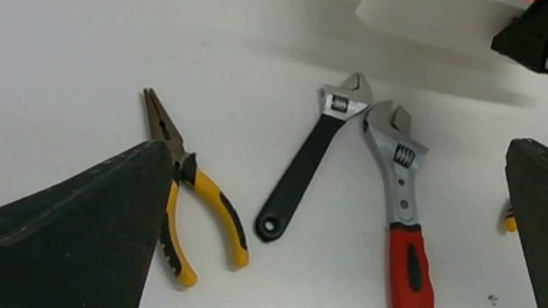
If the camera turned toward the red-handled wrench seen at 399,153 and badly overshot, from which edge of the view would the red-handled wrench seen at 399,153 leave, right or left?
Left
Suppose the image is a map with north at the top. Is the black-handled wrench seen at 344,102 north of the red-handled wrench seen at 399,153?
Yes
